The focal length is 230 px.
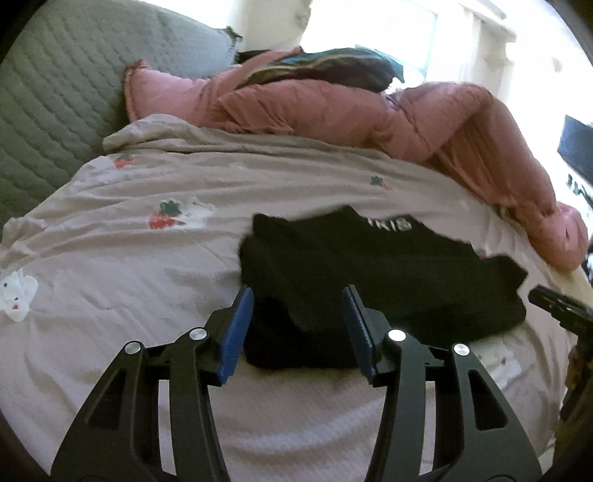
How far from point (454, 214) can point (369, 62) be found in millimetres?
492

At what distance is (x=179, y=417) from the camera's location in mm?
38

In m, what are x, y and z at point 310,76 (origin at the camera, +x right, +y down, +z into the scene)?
(0.040, -0.455, 0.536)

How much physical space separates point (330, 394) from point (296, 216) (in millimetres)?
245

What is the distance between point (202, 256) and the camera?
0.243 metres

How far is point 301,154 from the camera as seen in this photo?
0.519m

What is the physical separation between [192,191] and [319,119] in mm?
361

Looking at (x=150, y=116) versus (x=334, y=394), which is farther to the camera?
(x=150, y=116)

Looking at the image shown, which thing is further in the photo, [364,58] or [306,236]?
[364,58]

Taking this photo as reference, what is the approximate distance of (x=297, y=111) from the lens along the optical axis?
1.612 ft

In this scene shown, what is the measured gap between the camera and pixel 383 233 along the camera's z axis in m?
0.330

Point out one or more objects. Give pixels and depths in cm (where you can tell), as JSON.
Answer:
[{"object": "grey quilted cushion", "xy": [56, 93]}, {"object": "dark patterned cloth", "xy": [326, 67], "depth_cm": 51.9}, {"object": "pale printed bedsheet", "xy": [130, 282], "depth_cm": 19.0}, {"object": "black garment", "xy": [382, 286], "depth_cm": 20.0}, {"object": "pink puffy quilt", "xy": [334, 108], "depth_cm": 51.3}]

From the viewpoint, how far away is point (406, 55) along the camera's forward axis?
2272 millimetres

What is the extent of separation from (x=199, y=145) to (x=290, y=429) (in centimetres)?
53.5

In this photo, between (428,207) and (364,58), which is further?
(364,58)

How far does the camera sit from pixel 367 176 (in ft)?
1.649

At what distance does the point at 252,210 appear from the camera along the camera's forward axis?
334 millimetres

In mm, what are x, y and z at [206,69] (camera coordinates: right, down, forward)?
(-485, -913, 931)
